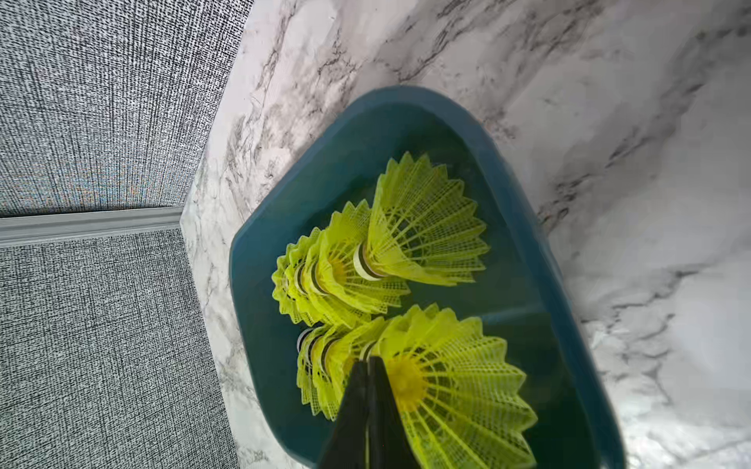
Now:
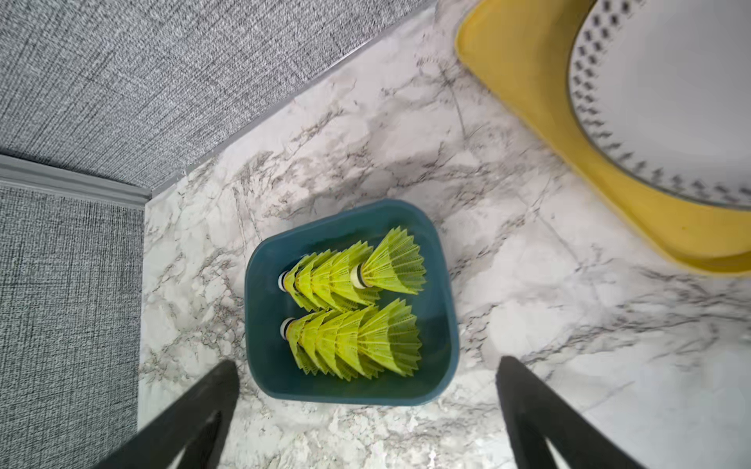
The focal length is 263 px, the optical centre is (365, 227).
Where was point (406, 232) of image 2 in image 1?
[428, 161]
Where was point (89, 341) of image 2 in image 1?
[173, 359]
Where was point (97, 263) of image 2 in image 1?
[158, 288]
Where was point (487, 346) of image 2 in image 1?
[679, 369]
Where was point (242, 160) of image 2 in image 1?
[224, 141]
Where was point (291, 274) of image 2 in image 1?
[279, 276]
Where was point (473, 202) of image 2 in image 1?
[572, 34]
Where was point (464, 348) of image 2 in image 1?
[608, 374]
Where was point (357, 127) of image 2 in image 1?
[320, 17]
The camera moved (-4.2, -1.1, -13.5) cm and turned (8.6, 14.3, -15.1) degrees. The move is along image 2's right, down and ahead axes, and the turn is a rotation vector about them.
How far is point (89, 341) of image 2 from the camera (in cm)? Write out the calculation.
Same point in image 1: (173, 359)
Lens distortion: small, but non-square pixels can throw off triangulation
Depth ≈ 54.7 cm
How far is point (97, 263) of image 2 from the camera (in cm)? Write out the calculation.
Same point in image 1: (158, 288)
Lens distortion: small
Corrected for the turn = (158, 288) rotated by (-8.6, -14.3, 15.1) degrees = (-9, 269)
Shift in x = -9 - 97 = -106 px
Pixels from centre = -9 - 365 = -374 px
Depth = (focal length * move right - pixels from centre * move ahead) / shift = (263 * (-4.2) - (-374) * (-13.5)) / (-106) = (-1104.6 - 5049) / (-106) = -6153.6 / (-106) = 58.1 cm
